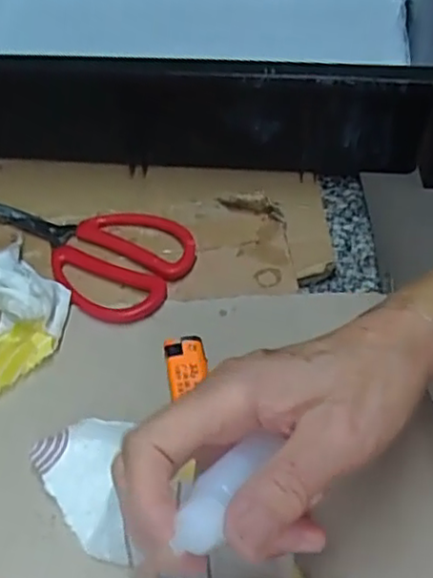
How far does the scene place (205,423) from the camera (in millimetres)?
220

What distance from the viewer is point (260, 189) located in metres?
0.466

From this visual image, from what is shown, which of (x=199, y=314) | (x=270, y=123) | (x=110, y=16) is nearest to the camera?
(x=199, y=314)

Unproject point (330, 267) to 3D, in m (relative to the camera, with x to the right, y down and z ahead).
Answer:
(0.074, -0.014, 0.424)

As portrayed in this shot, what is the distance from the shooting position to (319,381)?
9.02 inches

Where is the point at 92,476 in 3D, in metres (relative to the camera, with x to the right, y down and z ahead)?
(-0.064, 0.098, 0.331)

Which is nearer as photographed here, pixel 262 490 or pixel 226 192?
pixel 262 490

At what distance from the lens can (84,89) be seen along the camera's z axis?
1.458 ft

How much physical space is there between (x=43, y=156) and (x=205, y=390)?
1.141ft

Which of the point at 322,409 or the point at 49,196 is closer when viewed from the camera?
the point at 322,409

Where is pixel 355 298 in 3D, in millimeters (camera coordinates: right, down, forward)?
(87, 6, 407)

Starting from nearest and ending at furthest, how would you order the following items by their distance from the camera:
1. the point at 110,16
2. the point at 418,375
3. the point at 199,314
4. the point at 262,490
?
1. the point at 262,490
2. the point at 418,375
3. the point at 199,314
4. the point at 110,16

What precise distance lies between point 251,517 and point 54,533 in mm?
160

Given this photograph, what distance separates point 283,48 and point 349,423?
0.578 m

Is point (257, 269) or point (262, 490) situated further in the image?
point (257, 269)

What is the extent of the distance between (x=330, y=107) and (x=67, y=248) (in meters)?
0.199

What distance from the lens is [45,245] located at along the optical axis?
1.481 ft

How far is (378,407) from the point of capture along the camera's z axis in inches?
9.06

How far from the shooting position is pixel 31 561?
0.314 meters

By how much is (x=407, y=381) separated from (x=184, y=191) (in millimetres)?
279

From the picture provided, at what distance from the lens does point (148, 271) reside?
0.423 metres

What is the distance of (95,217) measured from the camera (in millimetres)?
456

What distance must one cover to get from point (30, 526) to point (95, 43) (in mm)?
595
